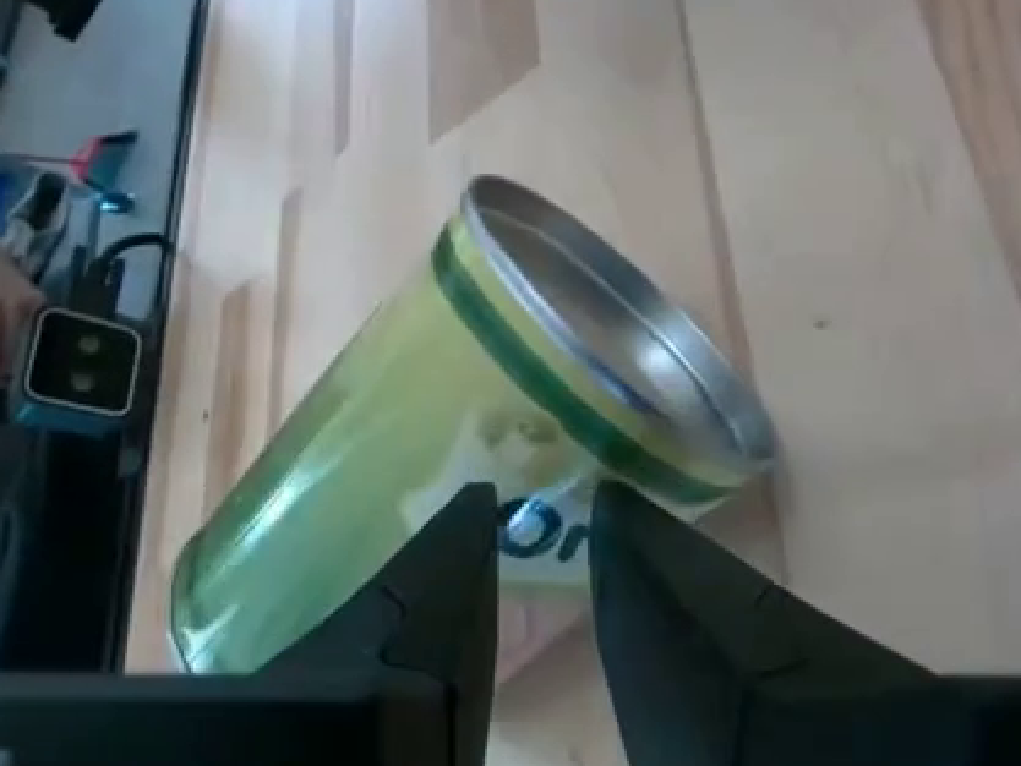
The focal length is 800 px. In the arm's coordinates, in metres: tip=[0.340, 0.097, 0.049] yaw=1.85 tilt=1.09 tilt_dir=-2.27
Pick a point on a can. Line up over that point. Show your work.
Can: pixel (527, 378)
Where the gripper would land: (555, 522)
Offset right in the picture: about 0.004 m
Offset up in the picture: about 0.018 m
Picture right, in the arm's axes = (cos(yaw), sin(yaw)) = (cos(1.85), sin(1.85)) = (-0.276, 0.961)
Picture up, in the arm's axes = (-sin(yaw), cos(yaw)) = (-0.961, -0.276)
Move = offset right * picture right + offset up * picture up = 0.004 * (-0.276, 0.961) + 0.018 * (-0.961, -0.276) = (-0.018, -0.001) m
Target = tip + move = (0.340, 0.097) + (-0.018, -0.001) = (0.322, 0.096) m
Length of the move = sqrt((-0.018)^2 + (-0.001)^2) = 0.018 m
Lined up already (within 0.02 m)? 0.018 < 0.02, so yes
